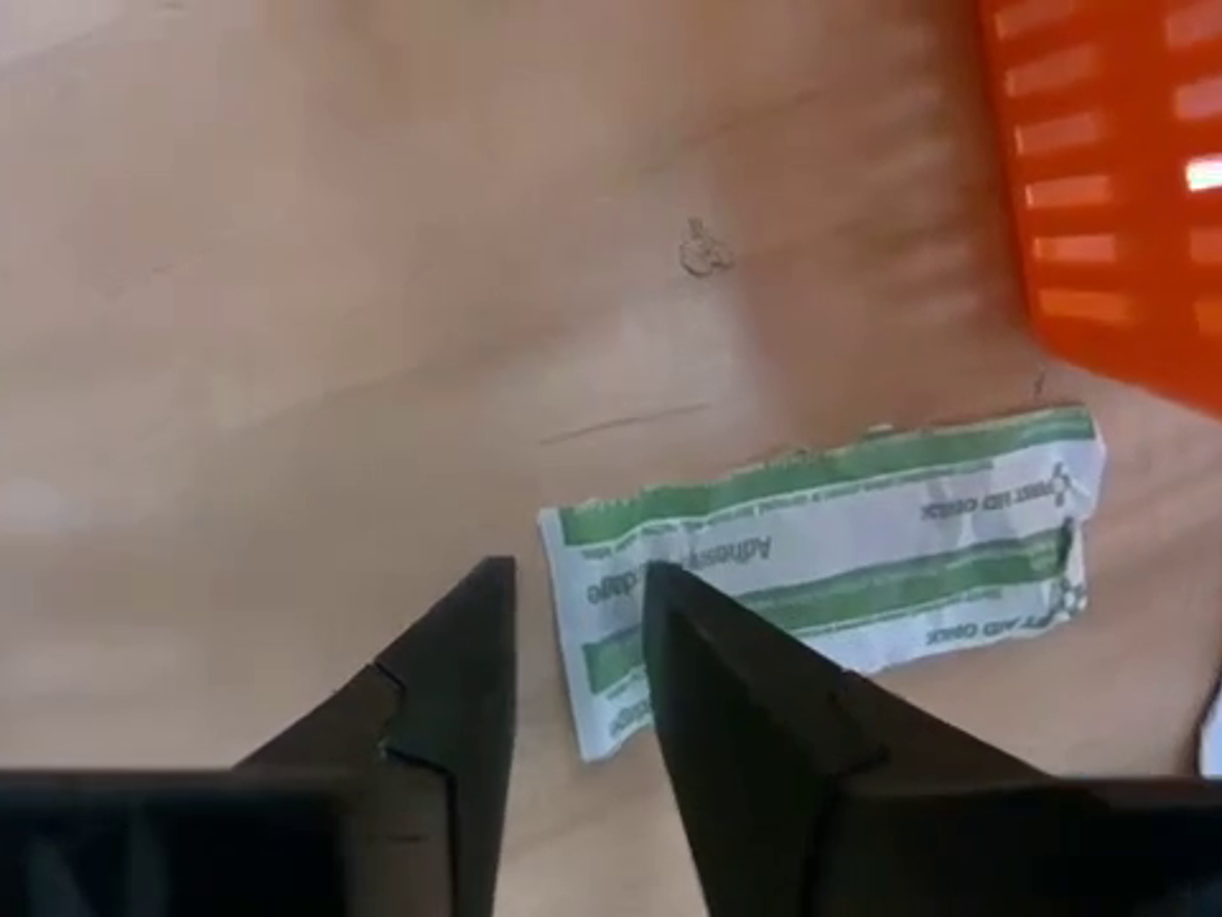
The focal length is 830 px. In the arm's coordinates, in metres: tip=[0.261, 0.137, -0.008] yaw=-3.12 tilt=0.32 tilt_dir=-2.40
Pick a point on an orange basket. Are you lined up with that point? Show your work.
Orange basket: pixel (1151, 90)
Spot straight below the gripper: (580, 608)
Gap right in the image ≈ 0.046 m
Gap up in the image ≈ 0.059 m
Image right, in the arm's axes = (cos(yaw), sin(yaw)) = (cos(-3.12), sin(-3.12)) = (-1.000, -0.022)
Image up, in the arm's axes = (-sin(yaw), cos(yaw)) = (0.022, -1.000)
Move = gap right × image right + gap up × image up = 0.046 × (-1.000, -0.022) + 0.059 × (0.022, -1.000) = (-0.045, -0.060) m
Target = tip + move = (0.261, 0.137) + (-0.045, -0.060) = (0.216, 0.077) m
Distance to move = √((-0.045)² + (-0.060)²) = 0.075 m
Lined up (within 0.02 m)? 0.075 ≥ 0.02, so no
